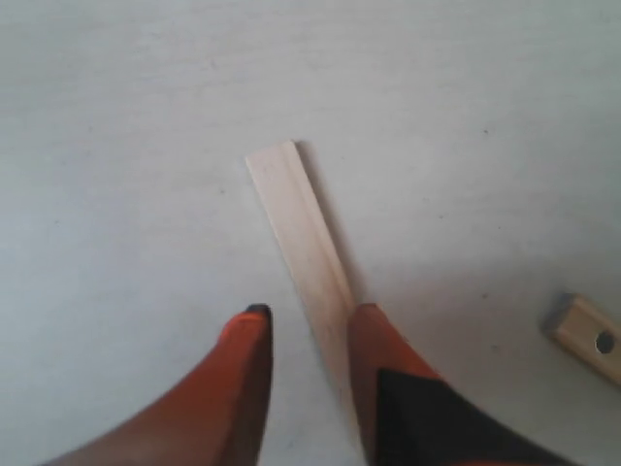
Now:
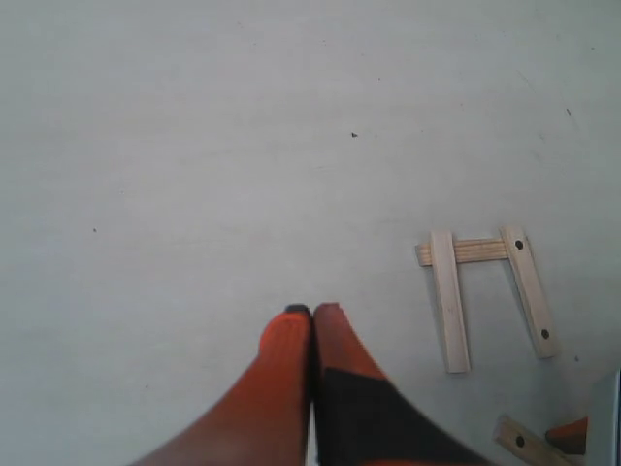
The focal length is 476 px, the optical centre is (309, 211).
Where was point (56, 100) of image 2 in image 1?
out of view
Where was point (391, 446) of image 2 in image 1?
on the gripper
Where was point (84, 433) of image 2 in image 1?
out of view
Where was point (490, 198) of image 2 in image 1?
out of view
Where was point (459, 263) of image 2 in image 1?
out of view
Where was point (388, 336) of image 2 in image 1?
[358, 121]
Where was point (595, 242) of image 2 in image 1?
out of view
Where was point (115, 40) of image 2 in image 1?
out of view
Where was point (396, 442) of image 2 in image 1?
on the gripper
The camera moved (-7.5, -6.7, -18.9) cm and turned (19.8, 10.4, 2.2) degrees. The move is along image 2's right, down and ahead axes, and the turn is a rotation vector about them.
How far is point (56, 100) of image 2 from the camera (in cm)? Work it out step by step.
Match in image 1: out of view, so can't triangulate
Depth by eye ≈ 36.1 cm
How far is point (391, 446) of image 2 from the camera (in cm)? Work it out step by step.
Match in image 1: it moves with the camera, so can't triangulate
Depth by eye ≈ 6.3 cm
